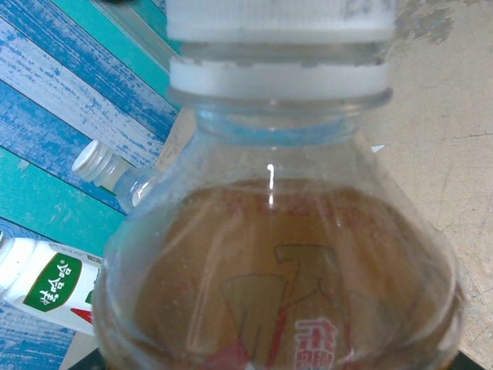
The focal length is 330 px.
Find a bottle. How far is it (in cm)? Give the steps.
Position in the image: (47, 277)
Opposite edges: (38, 317), (56, 243)
Size in the image = √((56 - 38)² + (317 - 243)²) = 76 px
Physical size ≈ 5.9 cm
Depth = focal length × physical size / size in the image = 330 × 5.9 / 76 = 25.6 cm
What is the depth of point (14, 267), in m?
0.24
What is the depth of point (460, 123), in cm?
26.8
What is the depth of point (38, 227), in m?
0.51
